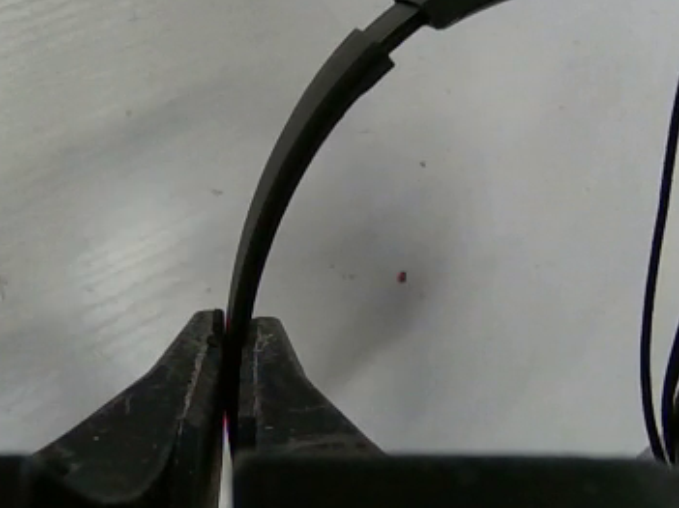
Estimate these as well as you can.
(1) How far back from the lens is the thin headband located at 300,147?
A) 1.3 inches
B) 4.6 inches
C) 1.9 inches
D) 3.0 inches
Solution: B
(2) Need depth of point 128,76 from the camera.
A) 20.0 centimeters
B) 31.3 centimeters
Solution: A
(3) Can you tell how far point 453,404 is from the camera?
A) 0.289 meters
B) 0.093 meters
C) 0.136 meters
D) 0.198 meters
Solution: A
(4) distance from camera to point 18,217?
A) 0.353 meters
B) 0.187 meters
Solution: B
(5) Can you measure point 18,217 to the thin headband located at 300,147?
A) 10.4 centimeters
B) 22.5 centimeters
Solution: A
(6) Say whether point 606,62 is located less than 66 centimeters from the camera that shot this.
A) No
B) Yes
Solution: B
